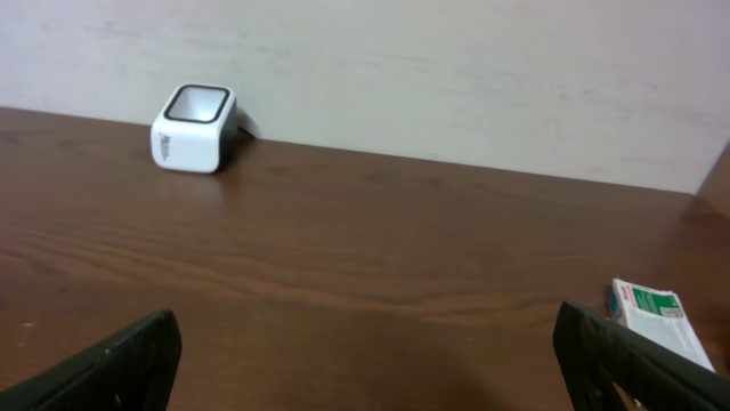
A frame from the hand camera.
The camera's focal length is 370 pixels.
From where the camera sits, does the spot at pixel (327, 256) lie nearer than the spot at pixel (558, 43)?
Options: Yes | No
Answer: Yes
Depth to the spot at pixel (234, 394), please.
Options: 12.2 cm | 24.9 cm | 104.4 cm | 51.0 cm
Answer: 24.9 cm
Which of the spot at pixel (473, 224) or the spot at pixel (113, 64) is the shorter distance from the camera?
Options: the spot at pixel (473, 224) | the spot at pixel (113, 64)
Answer: the spot at pixel (473, 224)
How far apart are the spot at pixel (297, 249) and the spot at pixel (558, 43) in real space, point to point?
Options: 22.1 cm | 47.4 cm
Answer: 47.4 cm
How far back from the lens is the spot at pixel (297, 249)?
Options: 108.1 cm | 54.5 cm | 38.7 cm | 76.8 cm
Answer: 38.7 cm
i need the depth for the spot at pixel (325, 48)
Options: 25.2 cm | 55.3 cm | 17.0 cm | 37.3 cm
Answer: 55.3 cm
What's the as-the-crow-flies distance from the spot at pixel (113, 64) to the spot at pixel (327, 256)?
Options: 48.4 cm | 32.8 cm
Answer: 48.4 cm
